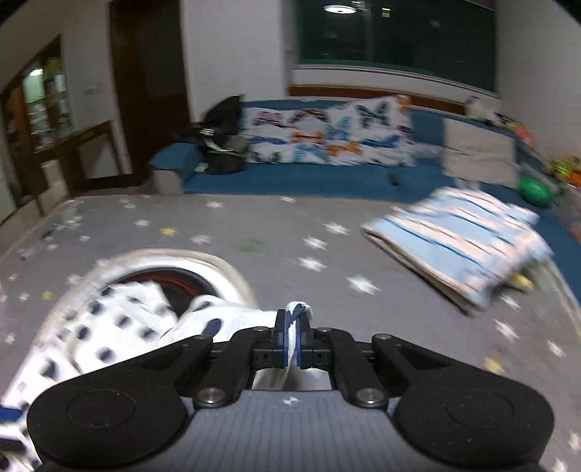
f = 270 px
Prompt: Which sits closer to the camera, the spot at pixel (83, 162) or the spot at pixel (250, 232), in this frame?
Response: the spot at pixel (250, 232)

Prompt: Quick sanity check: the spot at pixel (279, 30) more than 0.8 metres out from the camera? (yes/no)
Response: yes

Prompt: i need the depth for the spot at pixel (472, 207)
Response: 0.32 metres

